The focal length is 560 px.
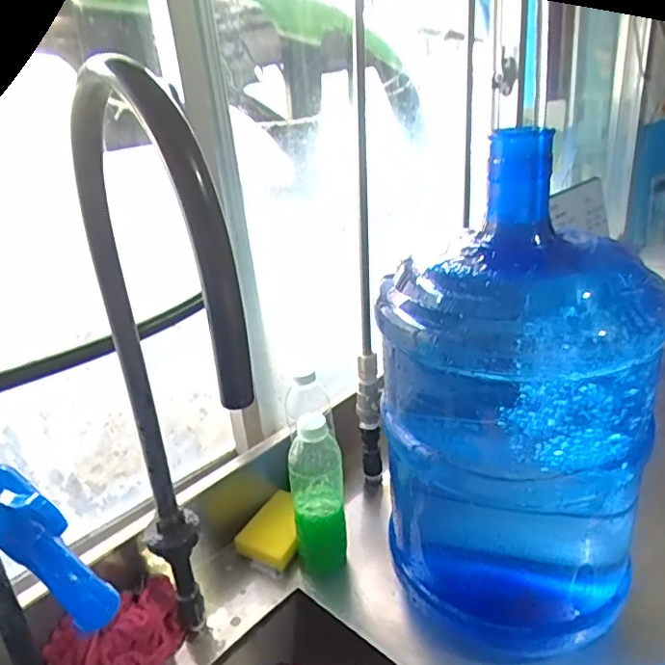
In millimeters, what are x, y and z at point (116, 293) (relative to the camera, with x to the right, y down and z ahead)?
(-172, -31, 442)

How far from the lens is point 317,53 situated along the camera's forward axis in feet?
5.74

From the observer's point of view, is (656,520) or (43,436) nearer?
(43,436)

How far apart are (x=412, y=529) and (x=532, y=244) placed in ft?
1.08

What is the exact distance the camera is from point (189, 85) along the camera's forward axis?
24.79 inches

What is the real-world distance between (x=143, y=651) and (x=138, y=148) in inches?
22.15

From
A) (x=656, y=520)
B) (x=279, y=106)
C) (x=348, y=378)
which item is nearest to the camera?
(x=656, y=520)

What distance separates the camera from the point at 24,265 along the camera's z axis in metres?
0.63

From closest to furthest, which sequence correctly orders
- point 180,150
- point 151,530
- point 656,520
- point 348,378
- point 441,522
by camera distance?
1. point 180,150
2. point 151,530
3. point 441,522
4. point 656,520
5. point 348,378

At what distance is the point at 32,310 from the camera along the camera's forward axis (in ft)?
2.13

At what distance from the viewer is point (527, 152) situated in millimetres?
438

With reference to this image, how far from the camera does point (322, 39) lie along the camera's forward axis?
1.70 meters

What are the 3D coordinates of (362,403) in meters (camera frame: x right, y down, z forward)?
(0.041, 0.095, 0.745)

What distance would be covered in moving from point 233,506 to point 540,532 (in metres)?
0.38

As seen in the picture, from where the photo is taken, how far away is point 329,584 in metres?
0.65

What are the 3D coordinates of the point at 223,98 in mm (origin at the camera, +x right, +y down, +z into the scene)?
(-137, -292, 693)

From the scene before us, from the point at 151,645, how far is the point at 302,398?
1.004 ft

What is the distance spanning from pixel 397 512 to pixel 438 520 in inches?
1.78

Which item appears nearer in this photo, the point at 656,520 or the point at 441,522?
the point at 441,522

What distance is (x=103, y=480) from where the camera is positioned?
28.45 inches

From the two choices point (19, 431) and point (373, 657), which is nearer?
point (373, 657)

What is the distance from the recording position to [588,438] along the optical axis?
20.27 inches

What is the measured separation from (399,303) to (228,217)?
0.34m
